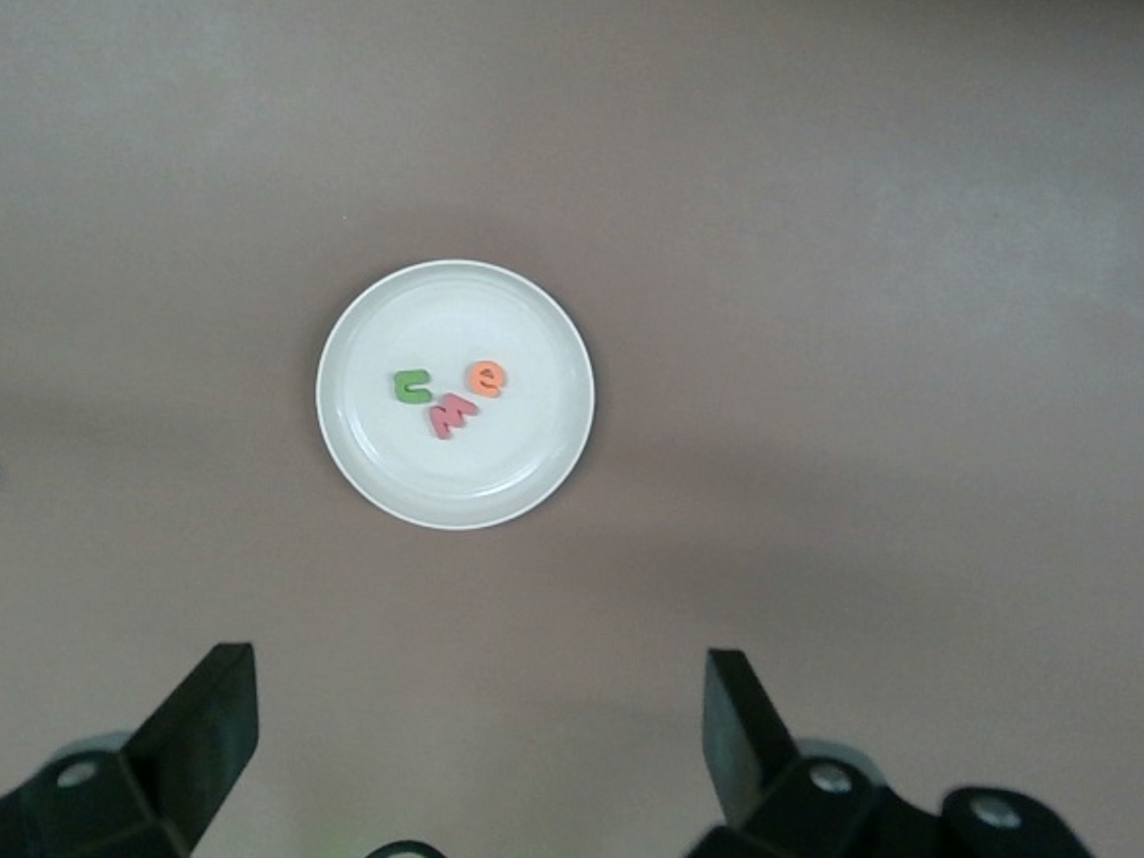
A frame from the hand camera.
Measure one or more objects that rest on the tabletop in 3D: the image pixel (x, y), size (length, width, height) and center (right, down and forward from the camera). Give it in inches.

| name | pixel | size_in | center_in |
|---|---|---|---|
| white plate | [440, 318] | [7.7, 7.7, 0.7] | [-3.4, -0.9, 22.1] |

